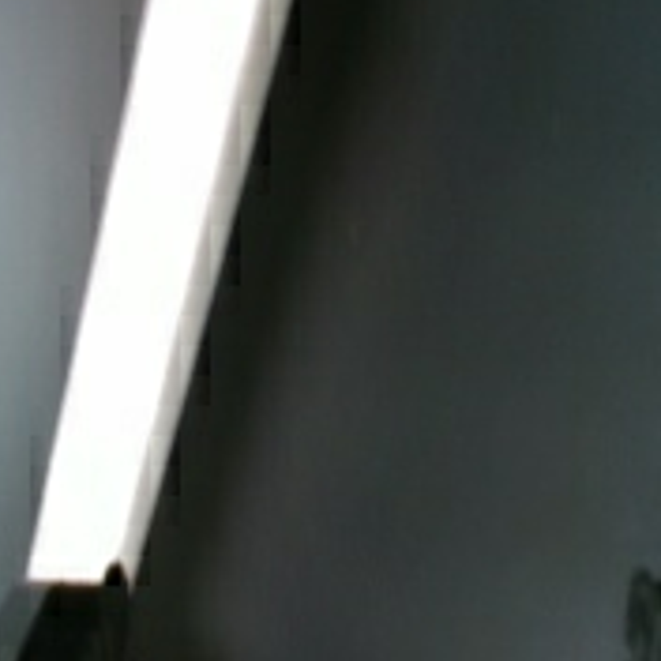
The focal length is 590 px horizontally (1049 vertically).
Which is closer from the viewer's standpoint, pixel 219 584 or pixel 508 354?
pixel 508 354

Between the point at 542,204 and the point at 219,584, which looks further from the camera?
the point at 219,584

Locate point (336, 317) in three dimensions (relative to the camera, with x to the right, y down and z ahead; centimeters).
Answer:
(0.2, -0.2, 16.1)

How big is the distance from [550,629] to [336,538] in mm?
62

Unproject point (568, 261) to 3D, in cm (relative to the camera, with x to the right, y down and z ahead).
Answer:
(5.9, -1.0, 14.6)

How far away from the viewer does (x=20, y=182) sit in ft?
0.56

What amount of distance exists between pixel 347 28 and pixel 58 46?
0.08m

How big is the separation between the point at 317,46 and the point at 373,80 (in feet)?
0.05

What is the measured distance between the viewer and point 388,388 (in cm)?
16.2

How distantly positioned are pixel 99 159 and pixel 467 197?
0.325 ft

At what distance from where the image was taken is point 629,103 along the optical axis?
135mm

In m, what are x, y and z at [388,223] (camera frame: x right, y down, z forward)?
(0.015, -0.016, 0.153)

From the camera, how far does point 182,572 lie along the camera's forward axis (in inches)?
7.41

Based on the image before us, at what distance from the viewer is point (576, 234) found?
144mm

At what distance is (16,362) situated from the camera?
0.18 meters

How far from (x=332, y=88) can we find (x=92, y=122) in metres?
0.07

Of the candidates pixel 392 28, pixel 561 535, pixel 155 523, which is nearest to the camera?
pixel 392 28

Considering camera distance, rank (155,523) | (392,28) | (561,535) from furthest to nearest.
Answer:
(155,523), (561,535), (392,28)

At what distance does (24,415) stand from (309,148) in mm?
105

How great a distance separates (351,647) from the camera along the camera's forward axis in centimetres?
18.3

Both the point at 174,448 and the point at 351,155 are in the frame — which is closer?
the point at 351,155

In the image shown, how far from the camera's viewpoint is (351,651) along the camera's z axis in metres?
0.18

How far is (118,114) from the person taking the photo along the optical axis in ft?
0.52
